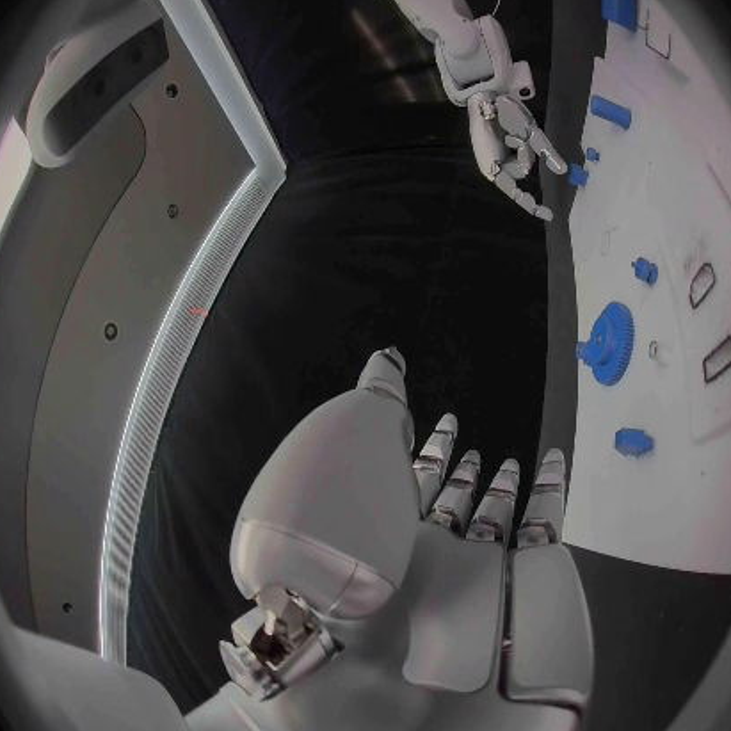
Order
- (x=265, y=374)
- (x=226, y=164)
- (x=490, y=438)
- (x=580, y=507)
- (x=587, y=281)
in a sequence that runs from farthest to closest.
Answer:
(x=226, y=164) → (x=265, y=374) → (x=490, y=438) → (x=587, y=281) → (x=580, y=507)

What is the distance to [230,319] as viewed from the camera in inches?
41.75

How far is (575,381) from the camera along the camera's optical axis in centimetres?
20.4

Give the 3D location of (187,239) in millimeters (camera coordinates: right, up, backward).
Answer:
(-979, 558, -1055)

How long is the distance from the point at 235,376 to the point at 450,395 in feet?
2.682

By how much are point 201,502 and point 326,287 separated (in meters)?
0.833

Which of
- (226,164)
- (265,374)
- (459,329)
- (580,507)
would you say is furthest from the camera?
(226,164)

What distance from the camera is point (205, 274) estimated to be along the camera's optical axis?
1.147 meters

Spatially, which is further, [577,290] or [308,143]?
[308,143]

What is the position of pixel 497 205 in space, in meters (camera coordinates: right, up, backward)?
(0.515, 0.517, -0.792)

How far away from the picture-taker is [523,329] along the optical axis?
58.8cm

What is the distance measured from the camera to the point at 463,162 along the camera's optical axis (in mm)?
955

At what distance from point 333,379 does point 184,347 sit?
948mm

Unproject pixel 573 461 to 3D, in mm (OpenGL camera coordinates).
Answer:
(206, -75, -176)

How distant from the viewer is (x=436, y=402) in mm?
617

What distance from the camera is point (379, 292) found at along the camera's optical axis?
81.2 cm

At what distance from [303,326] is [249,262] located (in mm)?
600

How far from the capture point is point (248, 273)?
1148 millimetres

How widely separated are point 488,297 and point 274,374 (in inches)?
29.45

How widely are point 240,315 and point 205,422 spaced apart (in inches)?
16.38

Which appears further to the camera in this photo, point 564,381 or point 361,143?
point 361,143

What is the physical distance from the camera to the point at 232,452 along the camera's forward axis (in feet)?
2.588

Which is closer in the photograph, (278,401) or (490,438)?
(490,438)
